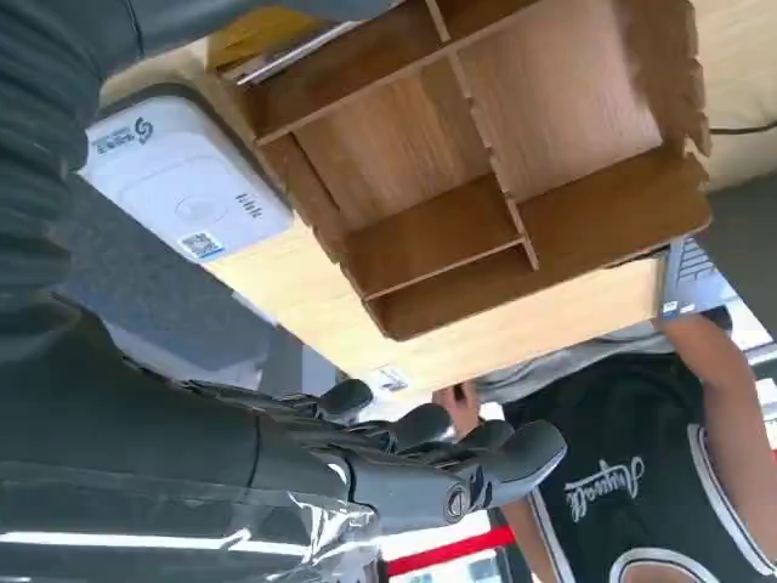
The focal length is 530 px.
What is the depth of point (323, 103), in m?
0.23
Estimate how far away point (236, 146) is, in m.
0.32
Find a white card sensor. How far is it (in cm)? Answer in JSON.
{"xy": [186, 182], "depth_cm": 31.1}
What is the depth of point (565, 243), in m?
0.29
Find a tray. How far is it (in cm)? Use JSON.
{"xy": [641, 219], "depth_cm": 27.8}
